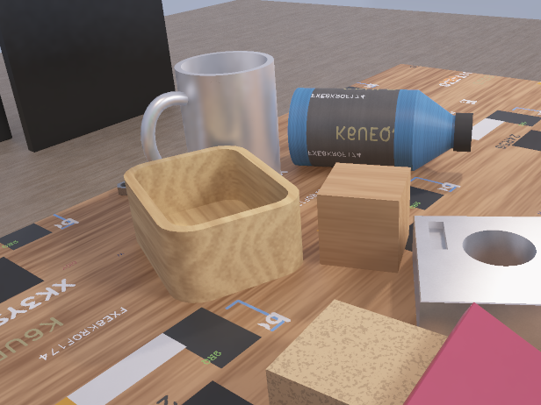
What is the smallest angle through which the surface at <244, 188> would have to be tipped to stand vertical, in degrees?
0
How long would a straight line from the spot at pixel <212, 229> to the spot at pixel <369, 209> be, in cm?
9.0
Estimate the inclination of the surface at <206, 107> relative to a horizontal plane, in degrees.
90
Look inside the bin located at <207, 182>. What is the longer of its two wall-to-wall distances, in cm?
10.0
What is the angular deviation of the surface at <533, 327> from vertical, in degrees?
0
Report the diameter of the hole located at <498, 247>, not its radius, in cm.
3.9
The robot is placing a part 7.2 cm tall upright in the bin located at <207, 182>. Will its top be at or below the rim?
No.
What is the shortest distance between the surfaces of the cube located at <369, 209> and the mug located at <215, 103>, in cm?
7.9
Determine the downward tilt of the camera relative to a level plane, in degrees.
26
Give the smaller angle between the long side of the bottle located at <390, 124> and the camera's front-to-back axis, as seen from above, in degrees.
71
